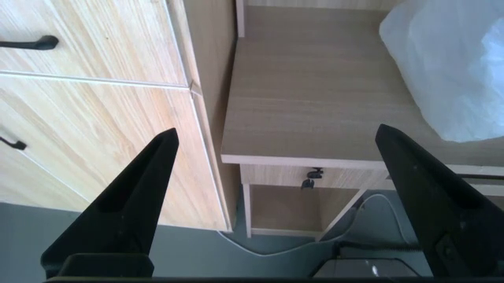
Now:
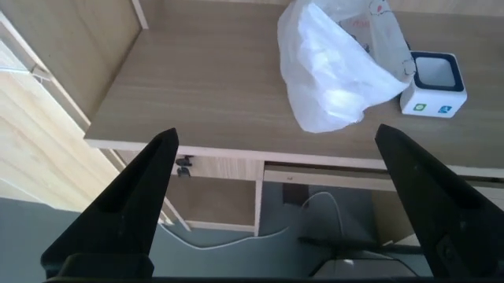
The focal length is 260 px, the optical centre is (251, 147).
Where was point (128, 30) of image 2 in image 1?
[227, 39]
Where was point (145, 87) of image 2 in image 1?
[264, 98]
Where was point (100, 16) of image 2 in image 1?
[221, 27]
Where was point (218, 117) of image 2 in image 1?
[350, 128]
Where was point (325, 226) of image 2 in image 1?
[384, 228]
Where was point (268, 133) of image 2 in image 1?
hidden
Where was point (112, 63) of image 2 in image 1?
[222, 74]
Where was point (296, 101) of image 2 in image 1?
[443, 111]
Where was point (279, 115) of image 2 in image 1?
[409, 125]
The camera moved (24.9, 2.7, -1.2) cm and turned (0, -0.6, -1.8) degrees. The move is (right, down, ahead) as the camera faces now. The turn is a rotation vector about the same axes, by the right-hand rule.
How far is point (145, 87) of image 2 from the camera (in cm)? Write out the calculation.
In image 1: (264, 98)
Lens distortion: small
With the camera's turn undone = (264, 98) rotated by (0, 0.6, 1.8) degrees = (268, 98)
Shift in x = 268 - 145 = 123 px
Pixels from centre = 268 - 251 = 17 px
Depth = (focal length * move right - pixels from centre * move ahead) / shift = (260 * 24.9 - 17 * (-1.2)) / 123 = (6474 - (-20.4)) / 123 = 6494.4 / 123 = 52.8 cm
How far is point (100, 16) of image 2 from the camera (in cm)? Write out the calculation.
In image 1: (221, 27)
Lens distortion: small
With the camera's turn undone = (221, 27) rotated by (0, 0.6, 1.8) degrees = (228, 26)
Shift in x = 228 - 100 = 128 px
Pixels from centre = 228 - 251 = -23 px
Depth = (focal length * move right - pixels from centre * move ahead) / shift = (260 * 24.9 - (-23) * (-1.2)) / 128 = (6474 - 27.6) / 128 = 6446.4 / 128 = 50.4 cm
